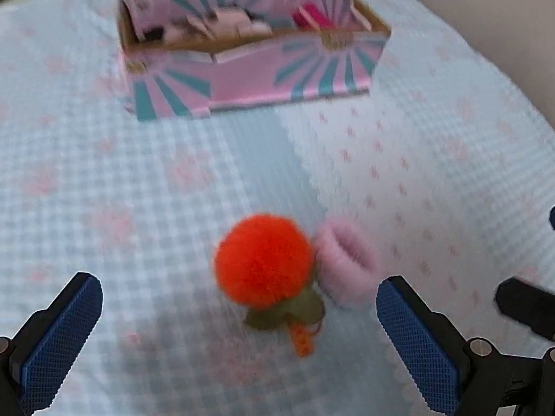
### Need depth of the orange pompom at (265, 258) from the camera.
~25.9 centimetres

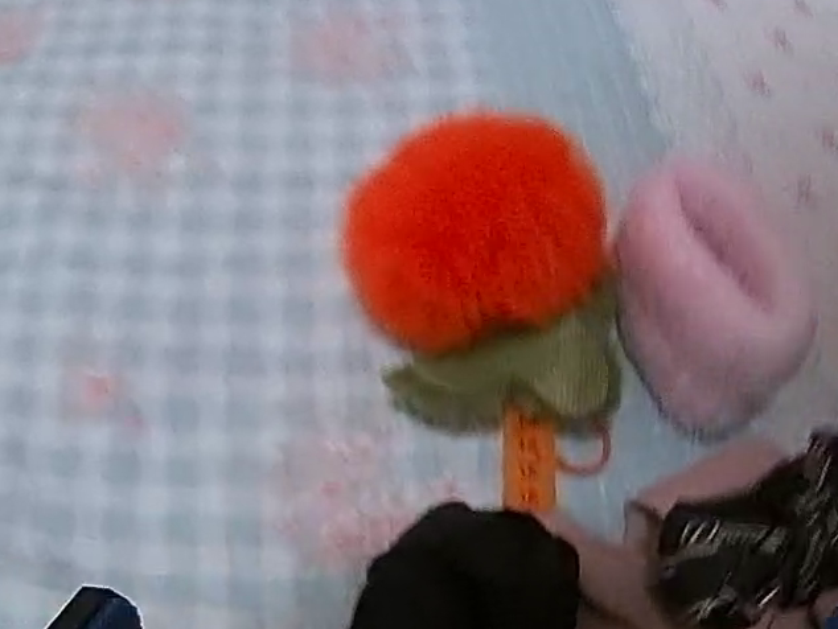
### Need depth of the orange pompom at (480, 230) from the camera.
~24.1 centimetres

